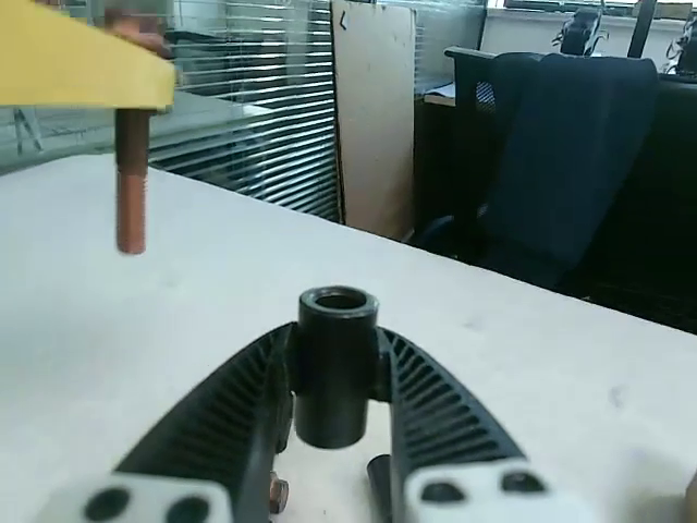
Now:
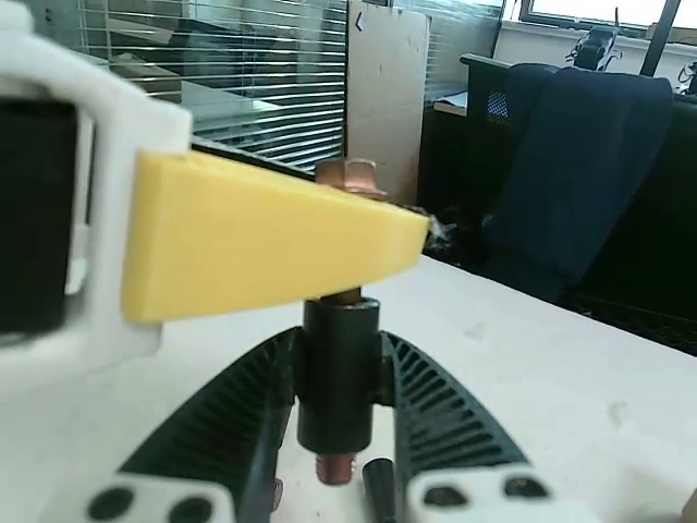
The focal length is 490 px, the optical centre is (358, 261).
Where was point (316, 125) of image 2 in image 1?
[308, 126]
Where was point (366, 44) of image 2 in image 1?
[352, 42]
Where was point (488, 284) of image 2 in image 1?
[485, 275]
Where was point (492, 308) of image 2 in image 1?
[490, 299]
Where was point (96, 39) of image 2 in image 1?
hidden
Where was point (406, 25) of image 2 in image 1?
[391, 21]
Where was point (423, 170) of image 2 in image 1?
[418, 164]
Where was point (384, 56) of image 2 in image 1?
[372, 52]
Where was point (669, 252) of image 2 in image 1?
[665, 231]
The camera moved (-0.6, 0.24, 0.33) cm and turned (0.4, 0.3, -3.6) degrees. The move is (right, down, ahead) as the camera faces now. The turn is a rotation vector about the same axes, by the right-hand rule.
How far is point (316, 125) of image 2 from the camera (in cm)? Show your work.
Same point in image 1: (308, 126)
Lens distortion: small
Without the rotation = (308, 126) rotated by (-0.4, -0.3, 3.6) degrees = (314, 127)
Disparity in x = 314 − 316 = -2 px, too small to triangulate
Depth ≈ 116.2 cm
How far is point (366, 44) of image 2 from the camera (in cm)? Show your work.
Same point in image 1: (352, 42)
Lens distortion: small
Without the rotation = (352, 42) rotated by (-0.4, -0.3, 3.6) degrees = (363, 46)
Disparity in x = 363 − 366 = -3 px, too small to triangulate
Depth ≈ 113.3 cm
